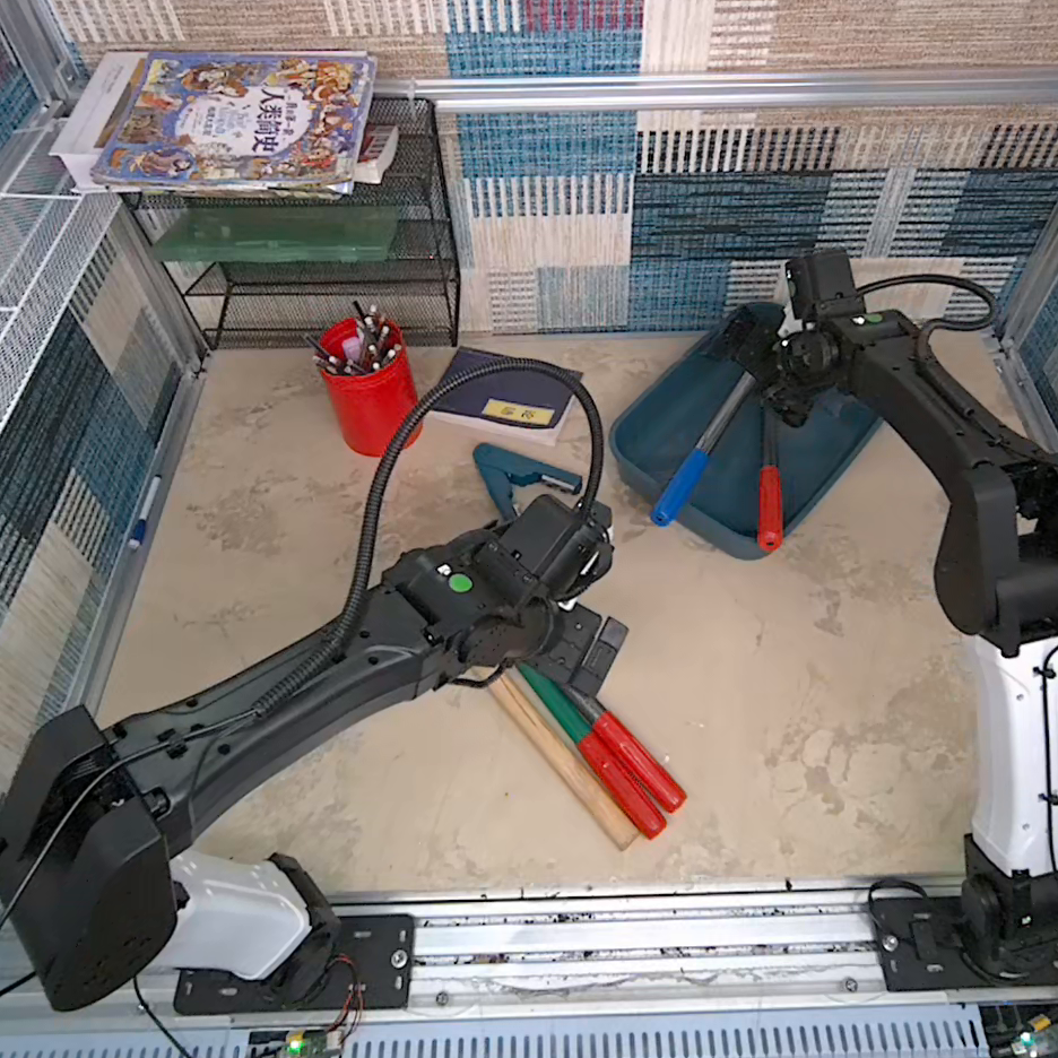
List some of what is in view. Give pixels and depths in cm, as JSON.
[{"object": "black wire mesh shelf", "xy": [418, 279], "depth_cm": 118.2}]
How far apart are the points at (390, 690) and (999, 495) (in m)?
0.424
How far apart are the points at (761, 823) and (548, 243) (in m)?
0.737
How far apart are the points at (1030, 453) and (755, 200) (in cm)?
59.3
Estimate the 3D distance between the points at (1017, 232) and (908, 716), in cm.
66.3
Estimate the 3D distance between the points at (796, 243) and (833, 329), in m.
0.428
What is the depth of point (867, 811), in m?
0.830
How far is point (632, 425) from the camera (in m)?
1.064
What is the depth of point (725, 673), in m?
0.919
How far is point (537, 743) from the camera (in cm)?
85.9
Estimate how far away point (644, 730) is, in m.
0.880
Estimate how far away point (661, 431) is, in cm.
111.2
